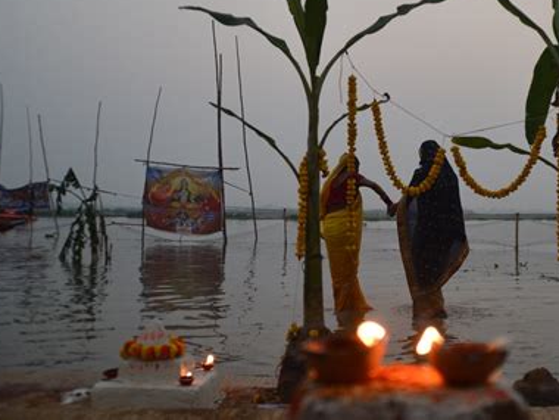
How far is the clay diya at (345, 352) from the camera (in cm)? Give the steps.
Edges: (303, 351), (384, 351)
Actual span ≈ 23.3 cm
Apparent span = 384 - 303 = 81 px
Focal length ≈ 660 px
Depth = focal length · actual span / apparent span = 660 · 23.3 / 81 = 189.9 cm
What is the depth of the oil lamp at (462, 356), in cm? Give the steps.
Edges: (415, 345), (505, 362)
Actual span ≈ 25.5 cm
Apparent span = √((505 - 415)² + (362 - 345)²) = 92 px
Depth = focal length · actual span / apparent span = 660 · 25.5 / 92 = 182.9 cm
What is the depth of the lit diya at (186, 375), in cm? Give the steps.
Edges: (185, 361), (185, 386)
Actual span ≈ 16.6 cm
Apparent span = 386 - 361 = 25 px
Depth = focal length · actual span / apparent span = 660 · 16.6 / 25 = 438.2 cm
